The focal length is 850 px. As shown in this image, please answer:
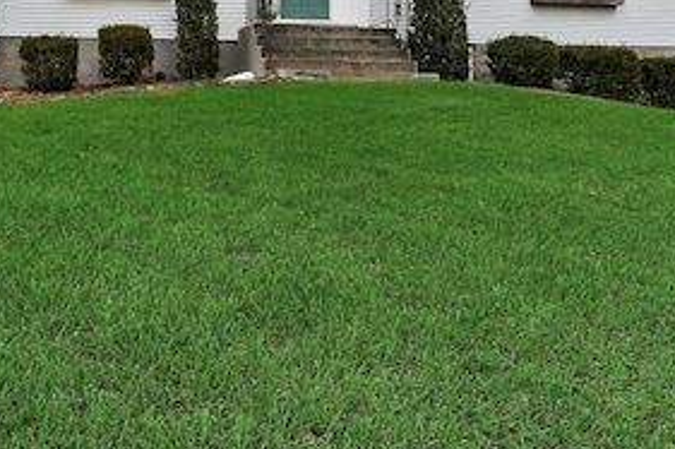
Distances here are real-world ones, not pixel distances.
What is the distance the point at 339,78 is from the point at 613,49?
3.98 m

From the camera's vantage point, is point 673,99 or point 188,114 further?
point 673,99

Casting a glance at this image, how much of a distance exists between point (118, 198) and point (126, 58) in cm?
734

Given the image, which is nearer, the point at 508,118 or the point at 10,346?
the point at 10,346

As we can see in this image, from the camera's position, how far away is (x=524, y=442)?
2485 mm

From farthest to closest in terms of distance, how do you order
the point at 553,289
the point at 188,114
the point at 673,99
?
1. the point at 673,99
2. the point at 188,114
3. the point at 553,289

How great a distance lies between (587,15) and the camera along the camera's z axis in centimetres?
1443

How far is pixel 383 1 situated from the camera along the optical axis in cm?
1333

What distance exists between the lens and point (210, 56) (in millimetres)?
11696

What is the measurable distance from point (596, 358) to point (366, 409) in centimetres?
92

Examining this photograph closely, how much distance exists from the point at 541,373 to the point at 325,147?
3.59m

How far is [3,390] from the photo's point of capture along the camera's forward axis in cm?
259

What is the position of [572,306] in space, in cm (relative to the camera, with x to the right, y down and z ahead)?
(93, 31, 348)

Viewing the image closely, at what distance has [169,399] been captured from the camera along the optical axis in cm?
260

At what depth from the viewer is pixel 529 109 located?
28.0 ft

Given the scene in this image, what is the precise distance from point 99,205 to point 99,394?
2.12 meters

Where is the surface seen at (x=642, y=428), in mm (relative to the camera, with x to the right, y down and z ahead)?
(884, 583, 2588)

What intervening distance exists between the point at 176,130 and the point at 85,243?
9.59 ft

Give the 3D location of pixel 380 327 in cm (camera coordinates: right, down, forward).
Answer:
(16, 37, 319)

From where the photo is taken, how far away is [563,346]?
10.1 ft

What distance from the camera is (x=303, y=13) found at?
13.1 meters

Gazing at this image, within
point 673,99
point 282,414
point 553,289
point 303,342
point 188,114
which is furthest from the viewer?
point 673,99

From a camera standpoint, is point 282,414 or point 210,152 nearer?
point 282,414
